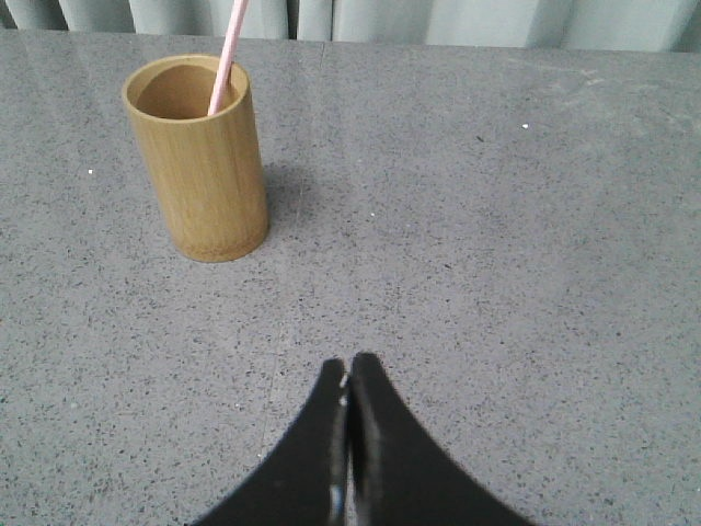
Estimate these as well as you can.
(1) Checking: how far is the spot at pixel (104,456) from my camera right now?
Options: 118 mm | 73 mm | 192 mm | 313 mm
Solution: 313 mm
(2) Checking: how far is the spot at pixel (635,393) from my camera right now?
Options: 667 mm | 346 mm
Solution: 346 mm
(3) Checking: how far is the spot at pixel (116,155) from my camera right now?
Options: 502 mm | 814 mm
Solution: 502 mm
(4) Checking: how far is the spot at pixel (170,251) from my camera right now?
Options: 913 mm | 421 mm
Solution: 421 mm
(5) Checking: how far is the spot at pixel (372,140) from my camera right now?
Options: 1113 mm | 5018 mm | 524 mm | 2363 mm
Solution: 524 mm
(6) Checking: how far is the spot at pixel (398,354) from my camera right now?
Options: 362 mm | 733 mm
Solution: 362 mm
